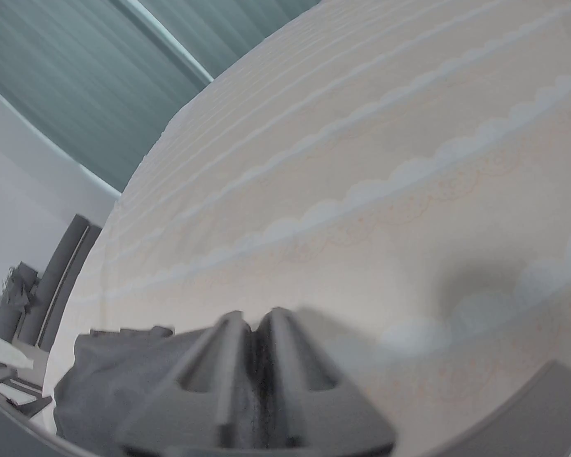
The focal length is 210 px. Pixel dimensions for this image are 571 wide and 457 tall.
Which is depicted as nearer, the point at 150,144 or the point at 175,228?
the point at 175,228

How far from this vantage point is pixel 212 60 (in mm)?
1063

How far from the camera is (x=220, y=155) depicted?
26.5 cm

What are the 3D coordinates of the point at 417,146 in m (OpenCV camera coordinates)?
(0.080, -0.046, 0.112)

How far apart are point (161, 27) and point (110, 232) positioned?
1337 millimetres

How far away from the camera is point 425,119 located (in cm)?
11.6

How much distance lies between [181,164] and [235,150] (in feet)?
0.585

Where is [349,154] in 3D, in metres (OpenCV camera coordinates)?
(0.045, -0.049, 0.140)

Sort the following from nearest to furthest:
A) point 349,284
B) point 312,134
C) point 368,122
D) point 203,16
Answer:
1. point 349,284
2. point 368,122
3. point 312,134
4. point 203,16

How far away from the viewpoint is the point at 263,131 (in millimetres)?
230

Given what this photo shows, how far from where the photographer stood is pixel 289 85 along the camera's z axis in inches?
10.34

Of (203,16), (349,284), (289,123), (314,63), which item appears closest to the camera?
(349,284)

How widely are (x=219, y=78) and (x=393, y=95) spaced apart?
3.079ft

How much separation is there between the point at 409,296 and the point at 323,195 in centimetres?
7.6

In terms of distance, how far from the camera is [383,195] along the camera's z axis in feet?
0.367

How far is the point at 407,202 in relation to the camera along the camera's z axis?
0.102 meters

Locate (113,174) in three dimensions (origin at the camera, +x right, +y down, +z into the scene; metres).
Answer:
(-1.679, -0.500, 1.634)

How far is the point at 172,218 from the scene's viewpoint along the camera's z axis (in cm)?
25.1

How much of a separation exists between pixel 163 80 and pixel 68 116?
3.254 ft

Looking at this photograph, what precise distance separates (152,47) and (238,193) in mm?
1555

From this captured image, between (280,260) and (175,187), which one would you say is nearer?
(280,260)

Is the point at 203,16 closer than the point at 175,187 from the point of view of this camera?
No

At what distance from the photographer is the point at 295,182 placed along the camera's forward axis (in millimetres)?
156
